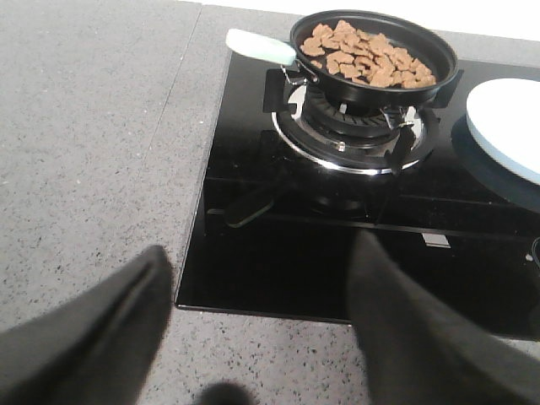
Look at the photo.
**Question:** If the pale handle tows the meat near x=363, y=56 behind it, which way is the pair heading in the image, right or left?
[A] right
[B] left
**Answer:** [B] left

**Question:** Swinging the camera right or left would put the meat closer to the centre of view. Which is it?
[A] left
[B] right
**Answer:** [B] right

